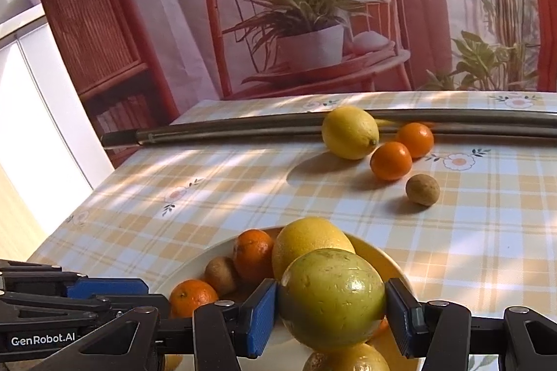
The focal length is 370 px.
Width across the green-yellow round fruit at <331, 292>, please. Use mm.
That'd be about 40 mm.
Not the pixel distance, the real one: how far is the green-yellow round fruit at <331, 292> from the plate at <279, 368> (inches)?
Just about 4.6 in.
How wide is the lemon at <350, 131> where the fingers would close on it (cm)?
I'd put it at 5.5 cm.
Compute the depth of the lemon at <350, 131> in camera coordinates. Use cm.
35.9 cm or so.
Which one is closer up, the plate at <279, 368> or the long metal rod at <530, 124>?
That would be the plate.
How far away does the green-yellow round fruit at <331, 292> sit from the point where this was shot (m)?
0.125 m.
